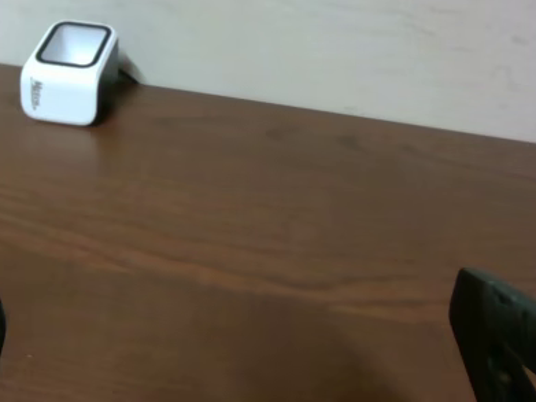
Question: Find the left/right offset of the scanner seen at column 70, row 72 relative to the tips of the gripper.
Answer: Just about 16.1 cm to the left.

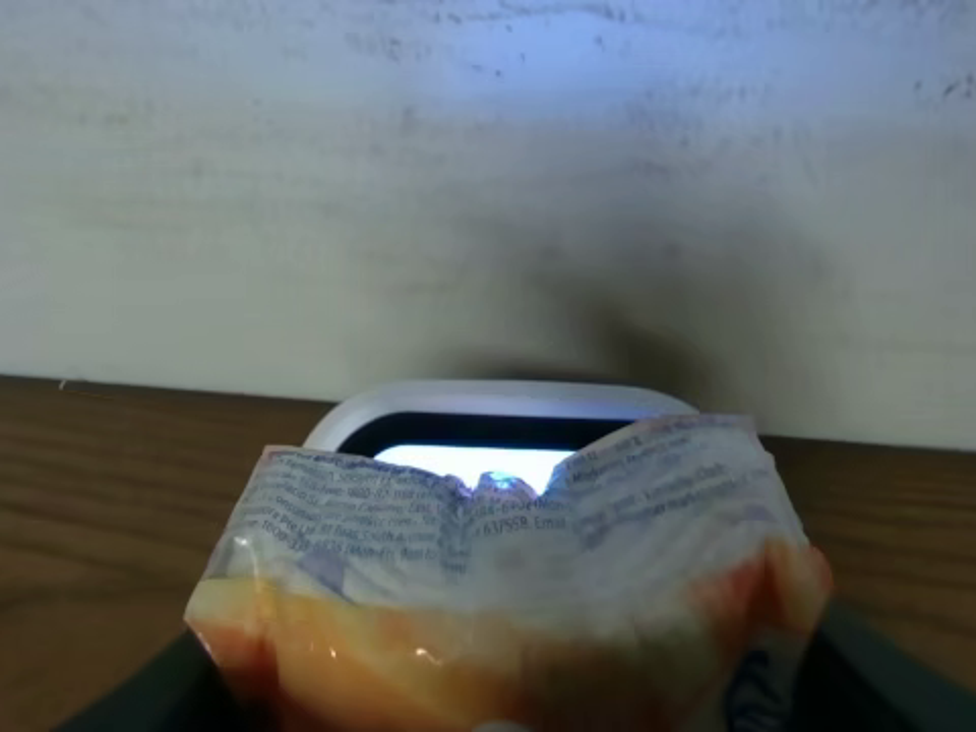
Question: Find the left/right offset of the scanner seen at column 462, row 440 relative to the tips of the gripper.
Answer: Just about 0.7 cm to the left.

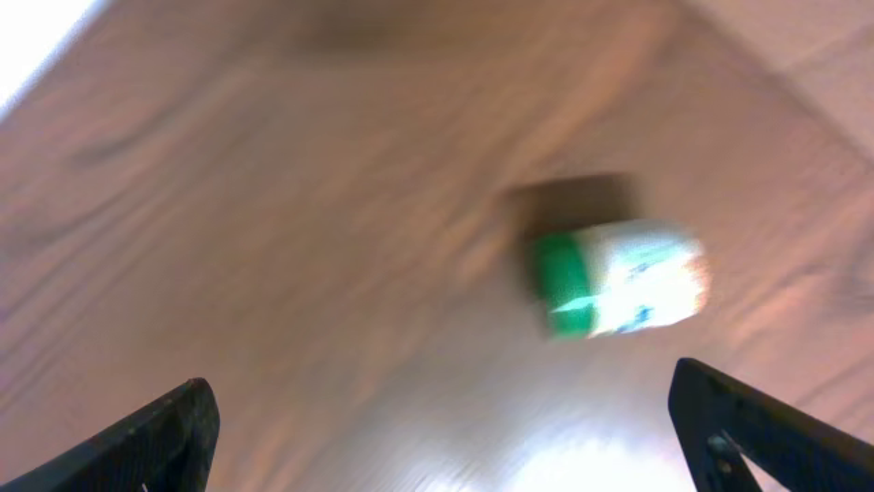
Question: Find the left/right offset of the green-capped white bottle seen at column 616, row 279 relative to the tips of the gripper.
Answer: Just about 10.5 cm to the right.

